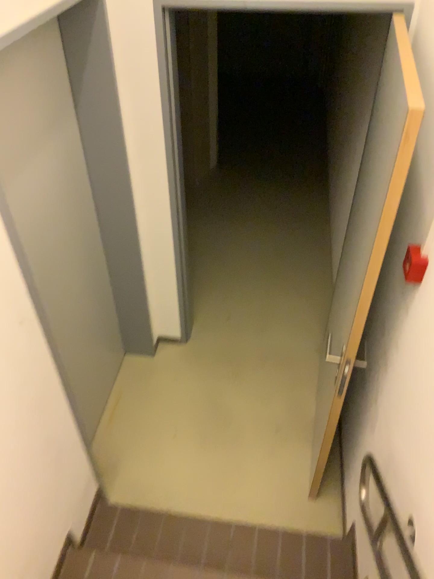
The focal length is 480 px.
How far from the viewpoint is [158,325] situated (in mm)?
3113

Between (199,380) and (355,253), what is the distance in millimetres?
1638

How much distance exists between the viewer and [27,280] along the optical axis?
1.48 m

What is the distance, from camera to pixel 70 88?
2055 millimetres

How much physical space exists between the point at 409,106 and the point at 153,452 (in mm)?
2117

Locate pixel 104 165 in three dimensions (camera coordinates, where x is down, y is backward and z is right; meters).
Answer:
(-0.56, -2.28, -0.53)

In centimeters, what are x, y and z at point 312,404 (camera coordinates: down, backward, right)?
(72, -286, 57)

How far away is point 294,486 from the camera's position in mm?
2516

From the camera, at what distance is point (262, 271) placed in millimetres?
3824

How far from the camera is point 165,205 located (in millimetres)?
2594

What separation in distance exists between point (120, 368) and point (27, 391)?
1.59 m

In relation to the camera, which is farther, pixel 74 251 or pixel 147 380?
pixel 147 380

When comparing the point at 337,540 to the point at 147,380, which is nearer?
the point at 337,540

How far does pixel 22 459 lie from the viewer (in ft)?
5.06

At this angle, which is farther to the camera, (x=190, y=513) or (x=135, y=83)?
(x=190, y=513)

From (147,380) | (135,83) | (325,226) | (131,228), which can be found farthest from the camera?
(325,226)

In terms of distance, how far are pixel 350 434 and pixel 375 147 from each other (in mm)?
1299

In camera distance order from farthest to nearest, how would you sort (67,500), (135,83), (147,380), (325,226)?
(325,226)
(147,380)
(135,83)
(67,500)

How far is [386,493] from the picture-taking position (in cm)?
154

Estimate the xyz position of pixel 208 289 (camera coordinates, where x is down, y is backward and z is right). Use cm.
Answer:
(5, -367, -6)

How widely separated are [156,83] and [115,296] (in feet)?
4.11

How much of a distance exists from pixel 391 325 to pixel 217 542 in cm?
123

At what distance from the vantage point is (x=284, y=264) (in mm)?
3885
